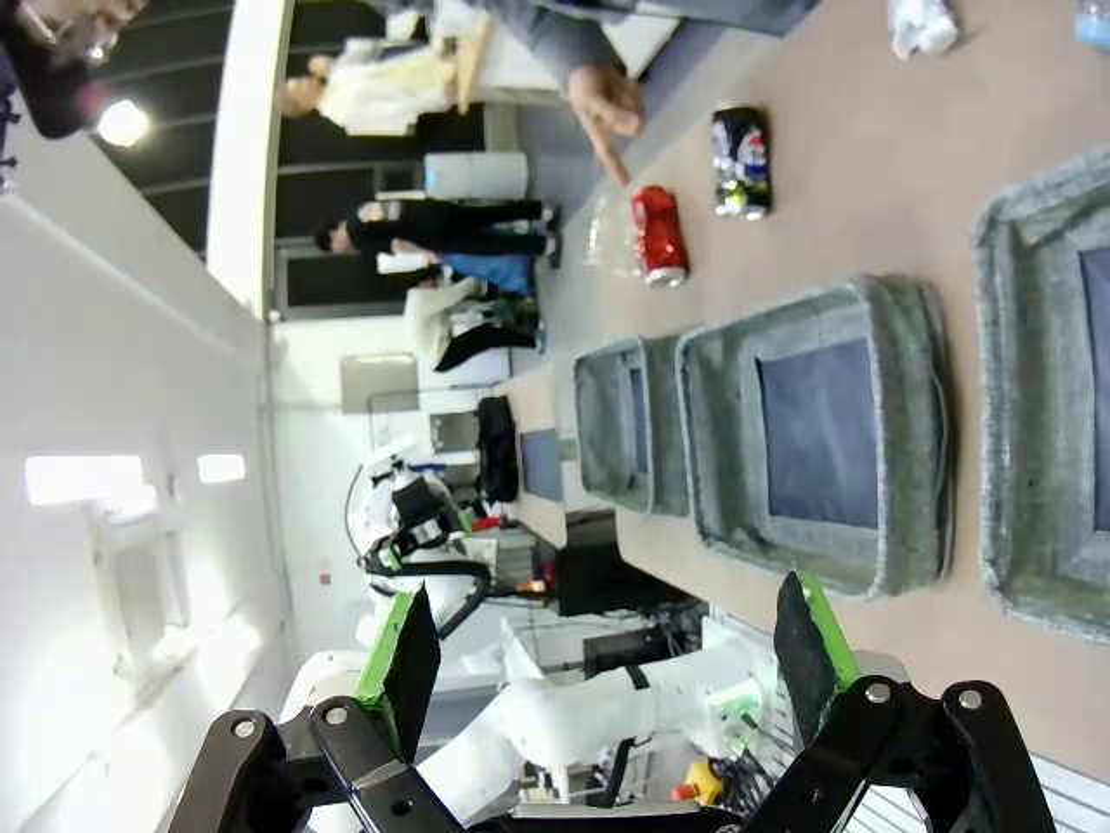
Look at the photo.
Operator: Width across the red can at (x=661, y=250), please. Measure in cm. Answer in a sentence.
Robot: It measures about 5.6 centimetres.
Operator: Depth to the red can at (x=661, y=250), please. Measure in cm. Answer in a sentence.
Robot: The camera is 76.2 centimetres from the red can at (x=661, y=250).
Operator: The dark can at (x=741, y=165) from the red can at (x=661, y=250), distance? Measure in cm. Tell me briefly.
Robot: Roughly 20.4 centimetres in a straight line.
